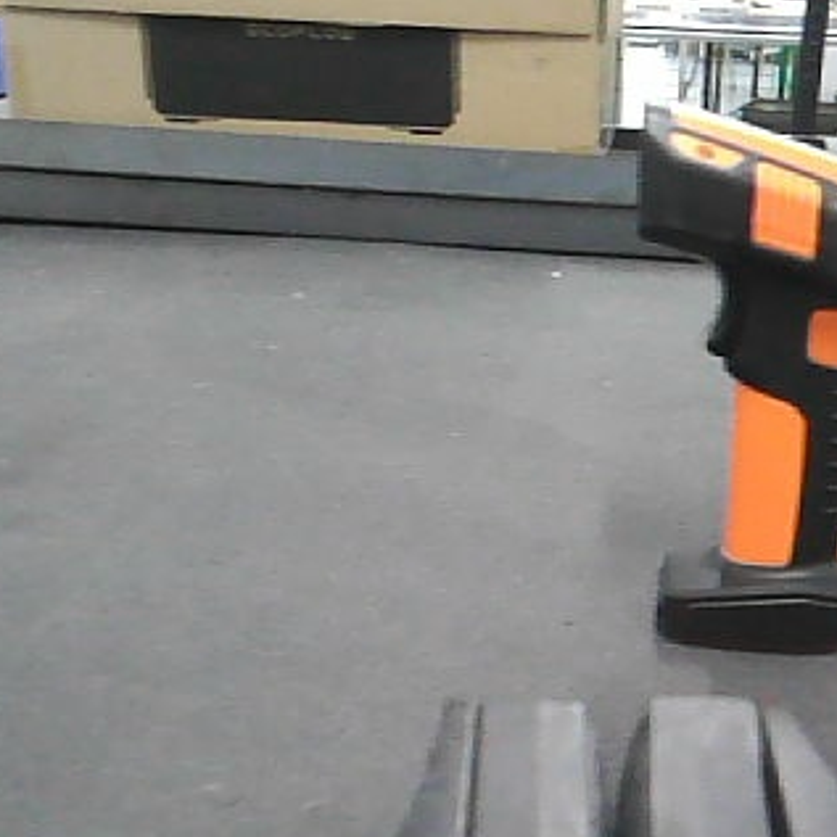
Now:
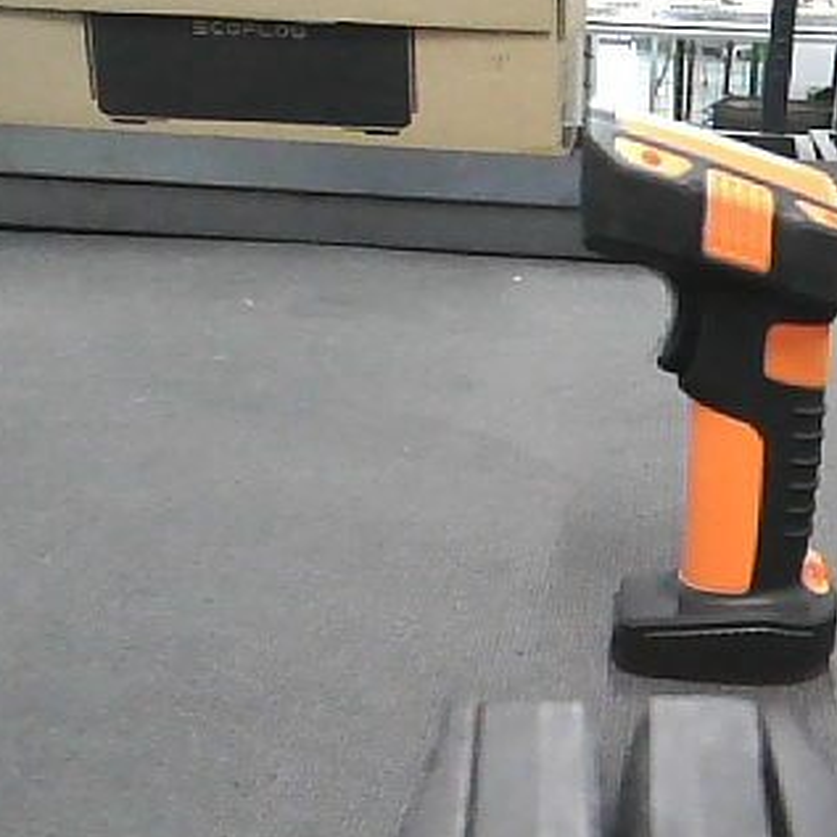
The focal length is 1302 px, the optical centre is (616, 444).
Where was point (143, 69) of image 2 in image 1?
[197, 70]
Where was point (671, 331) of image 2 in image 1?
[721, 316]
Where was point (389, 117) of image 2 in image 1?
[433, 117]
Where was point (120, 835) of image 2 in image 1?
[204, 779]
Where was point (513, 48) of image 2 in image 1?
[554, 51]
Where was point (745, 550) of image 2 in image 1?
[786, 525]
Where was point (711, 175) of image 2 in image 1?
[761, 168]
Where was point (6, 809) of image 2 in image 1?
[98, 755]
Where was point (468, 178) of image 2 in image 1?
[509, 176]
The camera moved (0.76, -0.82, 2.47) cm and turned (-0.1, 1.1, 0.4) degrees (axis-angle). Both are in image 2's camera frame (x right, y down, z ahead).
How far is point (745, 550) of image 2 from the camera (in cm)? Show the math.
In image 1: (786, 525)
Lens distortion: small
Without the rotation = (786, 525) rotated by (0.1, -1.1, -0.4) degrees = (761, 521)
Shift in y = 521 - 550 = -29 px
Pixels from centre = 521 - 444 = 77 px
Depth = (focal length * move down - pixels from centre * move ahead) / shift = (1302 * (-0.82) - 77 * 2.47) / (-29) = (-1067.64 - 190.19) / (-29) = -1257.83 / (-29) = 43.4 cm
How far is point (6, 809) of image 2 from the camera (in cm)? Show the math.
In image 1: (98, 755)
Lens distortion: small
Without the rotation = (98, 755) rotated by (0.1, -1.1, -0.4) degrees = (71, 759)
Shift in x = 71 - 6 = 65 px
Pixels from centre = 71 - 616 = -545 px
Depth = (focal length * move right - pixels from centre * move ahead) / shift = (1302 * 0.76 - (-545) * 2.47) / 65 = (989.52 - (-1346.15)) / 65 = 2335.67 / 65 = 35.9 cm
